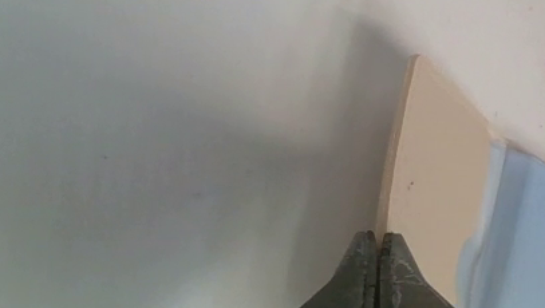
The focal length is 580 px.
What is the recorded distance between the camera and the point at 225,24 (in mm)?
153

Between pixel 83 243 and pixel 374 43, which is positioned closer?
pixel 83 243

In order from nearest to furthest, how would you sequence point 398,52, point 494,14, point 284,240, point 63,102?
point 63,102 → point 284,240 → point 398,52 → point 494,14

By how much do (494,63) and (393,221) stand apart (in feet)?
0.29

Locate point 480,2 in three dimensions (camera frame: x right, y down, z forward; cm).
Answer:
(7.7, -5.7, 20.7)

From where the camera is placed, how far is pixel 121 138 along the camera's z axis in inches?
5.52

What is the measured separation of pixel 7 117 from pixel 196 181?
43 millimetres

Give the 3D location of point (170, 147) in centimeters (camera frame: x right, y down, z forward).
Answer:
(-2.4, -0.1, 14.6)

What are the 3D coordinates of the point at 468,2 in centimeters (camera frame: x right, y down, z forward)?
(7.1, -5.6, 20.3)

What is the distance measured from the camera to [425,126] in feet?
0.57

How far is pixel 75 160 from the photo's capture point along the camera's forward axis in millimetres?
135

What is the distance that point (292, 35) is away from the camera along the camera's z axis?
164mm

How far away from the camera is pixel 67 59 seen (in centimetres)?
13.4

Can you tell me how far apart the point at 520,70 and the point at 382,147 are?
0.08 metres

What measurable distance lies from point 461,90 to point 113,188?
12.3 centimetres

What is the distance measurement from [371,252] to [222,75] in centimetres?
6.0

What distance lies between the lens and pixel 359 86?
0.580 feet

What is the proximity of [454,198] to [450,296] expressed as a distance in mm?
35

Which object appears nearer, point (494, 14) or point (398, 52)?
point (398, 52)

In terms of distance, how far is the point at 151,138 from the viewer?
144 millimetres

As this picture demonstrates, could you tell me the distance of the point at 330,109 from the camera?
171 millimetres

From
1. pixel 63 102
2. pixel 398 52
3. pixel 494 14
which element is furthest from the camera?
pixel 494 14

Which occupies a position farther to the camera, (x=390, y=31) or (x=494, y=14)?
(x=494, y=14)
